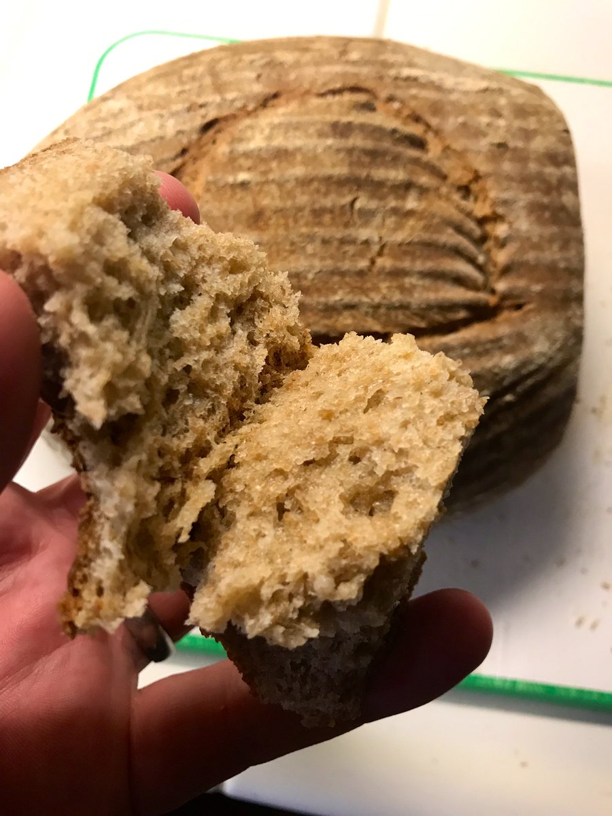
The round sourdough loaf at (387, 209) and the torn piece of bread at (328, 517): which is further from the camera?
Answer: The round sourdough loaf
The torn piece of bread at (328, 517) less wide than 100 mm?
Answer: Yes
